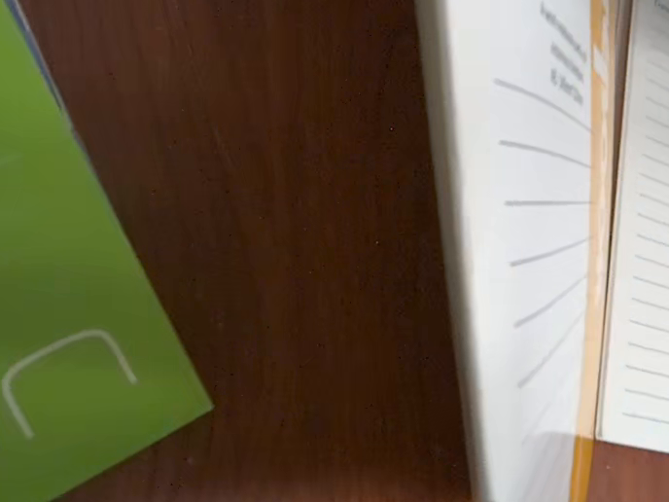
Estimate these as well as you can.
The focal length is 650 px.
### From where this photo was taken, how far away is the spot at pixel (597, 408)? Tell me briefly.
22.5 cm or so.

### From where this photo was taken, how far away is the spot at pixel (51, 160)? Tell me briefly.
14.1 cm or so.

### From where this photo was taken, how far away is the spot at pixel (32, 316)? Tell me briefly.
14.0 cm or so.

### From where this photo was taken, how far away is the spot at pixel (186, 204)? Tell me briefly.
17.8 cm or so.

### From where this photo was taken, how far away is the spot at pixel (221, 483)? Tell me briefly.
17.3 cm or so.

